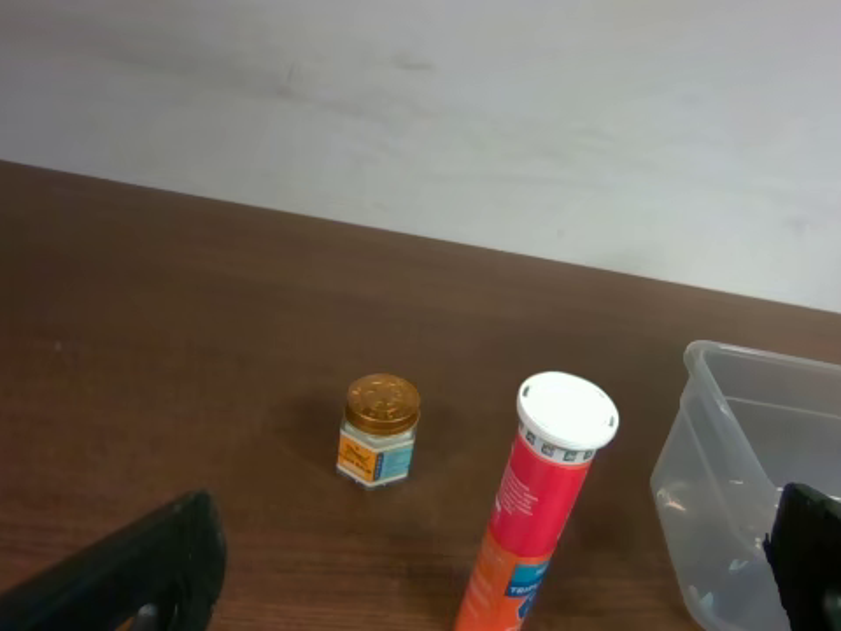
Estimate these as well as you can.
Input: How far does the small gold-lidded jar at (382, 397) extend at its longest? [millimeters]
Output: Roughly 61 mm at its longest.
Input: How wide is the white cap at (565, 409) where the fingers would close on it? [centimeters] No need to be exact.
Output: 3 cm
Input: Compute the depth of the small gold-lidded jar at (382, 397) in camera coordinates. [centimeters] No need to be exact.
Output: About 30 cm.
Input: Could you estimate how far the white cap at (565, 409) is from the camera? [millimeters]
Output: 181 mm from the camera.
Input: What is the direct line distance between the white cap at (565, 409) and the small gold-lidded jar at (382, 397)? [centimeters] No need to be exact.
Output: It's about 15 cm.
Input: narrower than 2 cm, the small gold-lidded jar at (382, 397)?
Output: nope
